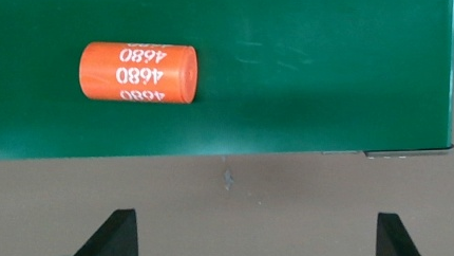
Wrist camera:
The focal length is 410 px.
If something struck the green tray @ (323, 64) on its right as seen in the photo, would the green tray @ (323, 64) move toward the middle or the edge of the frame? the middle
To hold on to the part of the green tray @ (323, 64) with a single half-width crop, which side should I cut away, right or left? left
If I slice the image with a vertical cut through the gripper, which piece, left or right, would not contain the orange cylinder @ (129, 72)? right
